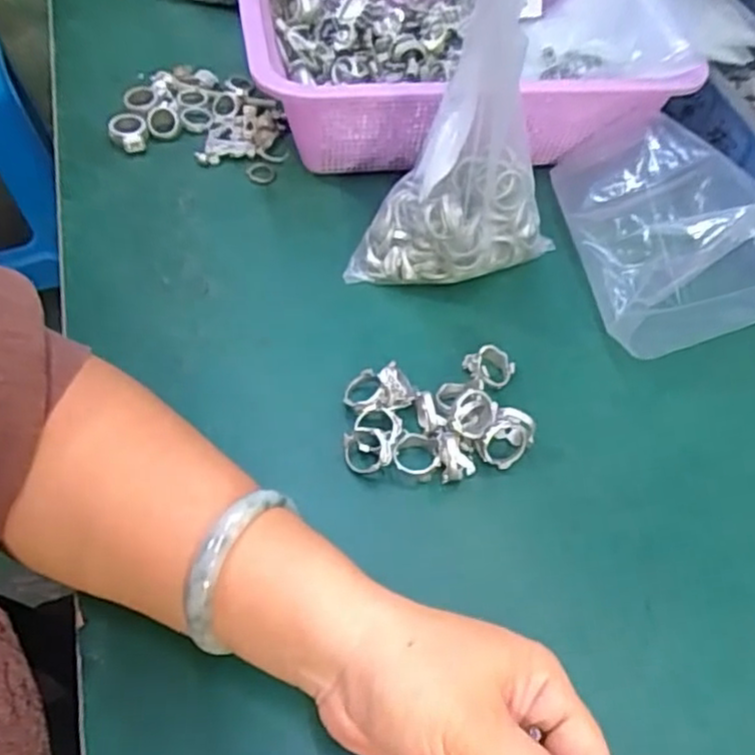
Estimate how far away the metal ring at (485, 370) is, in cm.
39.5
